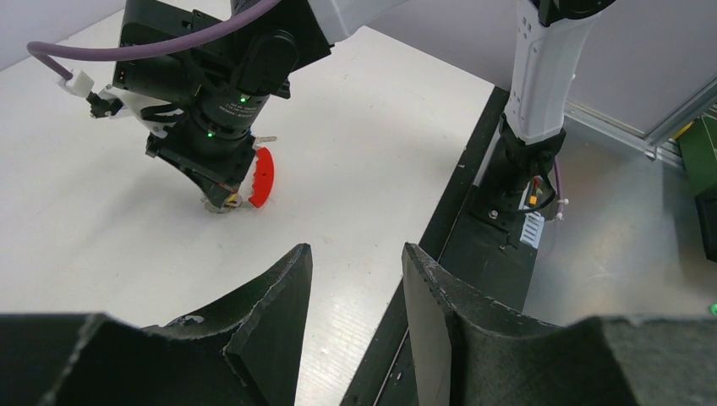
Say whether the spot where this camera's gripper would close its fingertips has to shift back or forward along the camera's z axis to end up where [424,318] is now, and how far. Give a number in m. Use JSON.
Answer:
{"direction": "back", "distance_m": 0.047}

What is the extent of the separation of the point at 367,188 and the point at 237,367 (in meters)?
0.51

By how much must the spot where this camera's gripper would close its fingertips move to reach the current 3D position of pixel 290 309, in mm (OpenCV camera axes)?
(-19, 10, -47)

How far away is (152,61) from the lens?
0.29m

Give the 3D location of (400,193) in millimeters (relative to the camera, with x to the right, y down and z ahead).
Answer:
(57, -20, 569)

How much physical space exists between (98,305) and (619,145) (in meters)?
0.90

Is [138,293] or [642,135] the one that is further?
[642,135]

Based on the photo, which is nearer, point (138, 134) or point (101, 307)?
point (101, 307)

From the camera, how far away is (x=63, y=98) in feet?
1.86

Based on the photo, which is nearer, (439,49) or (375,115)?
(375,115)

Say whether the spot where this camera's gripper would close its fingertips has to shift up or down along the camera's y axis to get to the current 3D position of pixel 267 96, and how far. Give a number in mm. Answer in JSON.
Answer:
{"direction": "up", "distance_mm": 116}

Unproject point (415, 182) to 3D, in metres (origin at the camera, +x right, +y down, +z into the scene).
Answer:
(0.083, -0.039, 0.586)

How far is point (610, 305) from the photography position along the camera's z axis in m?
0.53

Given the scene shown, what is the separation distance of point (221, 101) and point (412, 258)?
26.1 cm

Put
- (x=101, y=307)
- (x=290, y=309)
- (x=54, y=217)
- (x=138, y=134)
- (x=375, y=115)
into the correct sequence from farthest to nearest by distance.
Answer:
1. (x=375, y=115)
2. (x=138, y=134)
3. (x=54, y=217)
4. (x=101, y=307)
5. (x=290, y=309)

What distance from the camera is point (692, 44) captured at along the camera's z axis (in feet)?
1.96

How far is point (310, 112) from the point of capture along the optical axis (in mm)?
631

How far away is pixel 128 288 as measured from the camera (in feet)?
1.42

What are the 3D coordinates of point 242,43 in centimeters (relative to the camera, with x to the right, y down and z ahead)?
(-9.1, -12.2, 27.3)

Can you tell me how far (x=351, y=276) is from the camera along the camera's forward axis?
485mm

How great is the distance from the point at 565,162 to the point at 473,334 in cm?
71.0

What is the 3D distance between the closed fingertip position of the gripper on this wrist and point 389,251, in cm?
36.8

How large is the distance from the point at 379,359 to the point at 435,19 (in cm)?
66.7

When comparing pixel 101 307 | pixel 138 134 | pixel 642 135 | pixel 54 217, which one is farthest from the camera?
pixel 642 135

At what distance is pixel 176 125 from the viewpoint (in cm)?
36.2

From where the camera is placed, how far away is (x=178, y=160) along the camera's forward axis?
1.202ft

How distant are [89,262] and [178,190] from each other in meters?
0.14
